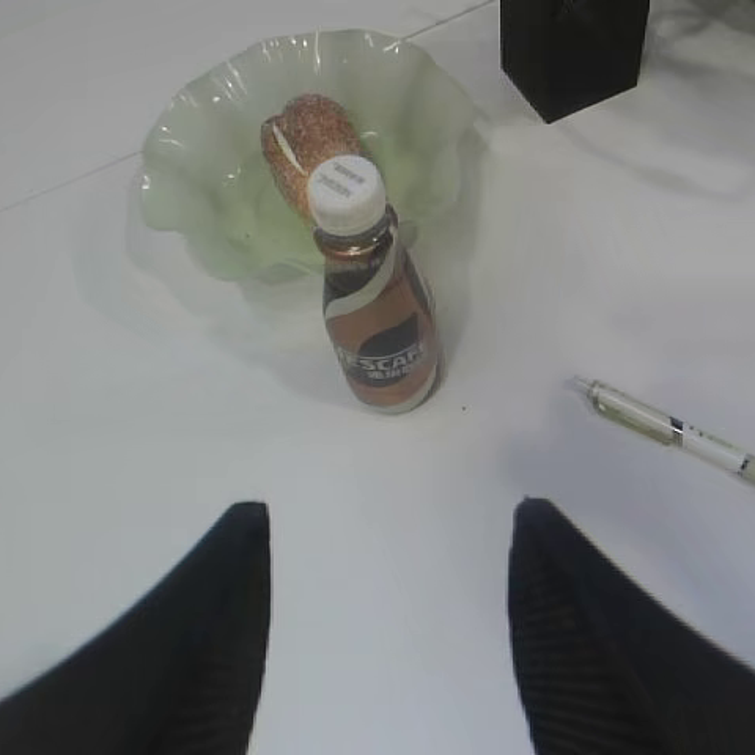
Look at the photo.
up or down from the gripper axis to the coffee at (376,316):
down
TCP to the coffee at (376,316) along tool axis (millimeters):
242
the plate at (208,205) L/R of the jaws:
left
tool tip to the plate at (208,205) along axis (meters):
0.422
